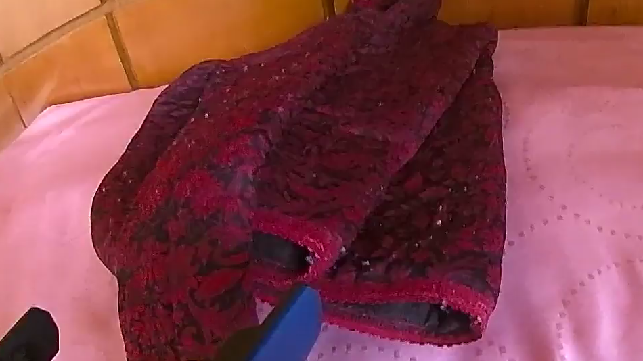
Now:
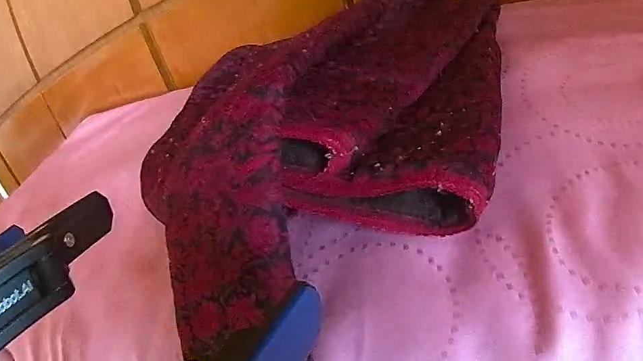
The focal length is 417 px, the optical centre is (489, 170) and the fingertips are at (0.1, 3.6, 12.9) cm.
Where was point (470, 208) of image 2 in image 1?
[476, 324]
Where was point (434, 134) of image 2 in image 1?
[432, 224]
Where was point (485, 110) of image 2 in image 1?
[490, 192]
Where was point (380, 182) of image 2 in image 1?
[369, 286]
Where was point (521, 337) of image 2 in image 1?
out of view
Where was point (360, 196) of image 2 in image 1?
[346, 301]
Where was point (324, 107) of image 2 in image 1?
[301, 182]
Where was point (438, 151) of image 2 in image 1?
[439, 253]
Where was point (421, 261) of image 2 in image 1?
out of view
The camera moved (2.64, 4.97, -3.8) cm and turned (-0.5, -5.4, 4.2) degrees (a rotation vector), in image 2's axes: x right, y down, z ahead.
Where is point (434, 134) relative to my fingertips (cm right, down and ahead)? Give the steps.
In image 1: (432, 224)
Lens distortion: small
With the camera's turn undone = (432, 224) rotated by (0.5, 5.4, -4.2) degrees = (476, 222)
Disparity in y = 222 - 134 = 88 px
Pixels from centre = 222 - 170 = 52 px
Depth = (focal length · move down - pixels from centre · move ahead) / disparity = (417 · 4.97 - 52 · (-3.8)) / 88 = (2072.49 - (-197.6)) / 88 = 2270.09 / 88 = 25.8 cm
Right of the camera = (x - centre x) · depth / focal length = (434 - 489) · 25.8 / 417 = -3.4 cm
Down from the camera = (y - centre y) · depth / focal length = (134 - 170) · 25.8 / 417 = -2.2 cm
From the fingertips = (right, down, depth) - fingertips = (-3.4, -2.2, 25.8) - (0.1, 3.6, 12.9) = (-3.5, -5.8, 12.9) cm
If I closed now, would that point be between the fingertips? no
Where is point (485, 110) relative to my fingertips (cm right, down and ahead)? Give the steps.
In image 1: (490, 192)
Lens distortion: small
With the camera's turn undone = (490, 192) rotated by (0.5, 5.4, -4.2) degrees = (531, 187)
Disparity in y = 187 - 110 = 77 px
Pixels from centre = 187 - 170 = 17 px
Depth = (focal length · move down - pixels from centre · move ahead) / disparity = (417 · 4.97 - 17 · (-3.8)) / 77 = (2072.49 - (-64.6)) / 77 = 2137.09 / 77 = 27.8 cm
Right of the camera = (x - centre x) · depth / focal length = (485 - 489) · 27.8 / 417 = -0.3 cm
Down from the camera = (y - centre y) · depth / focal length = (110 - 170) · 27.8 / 417 = -4.0 cm
From the fingertips = (right, down, depth) - fingertips = (-0.3, -4.0, 27.8) - (0.1, 3.6, 12.9) = (-0.4, -7.6, 14.9) cm
If I closed now, would that point be between the fingertips? no
